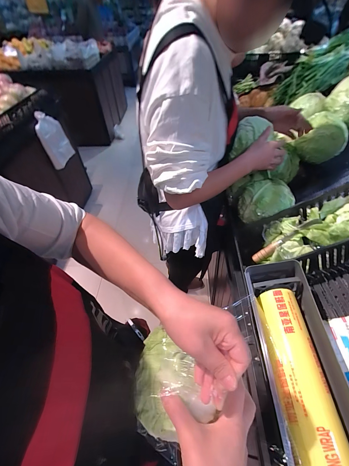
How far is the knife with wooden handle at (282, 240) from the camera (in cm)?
62.8
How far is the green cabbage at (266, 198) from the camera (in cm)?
68.0
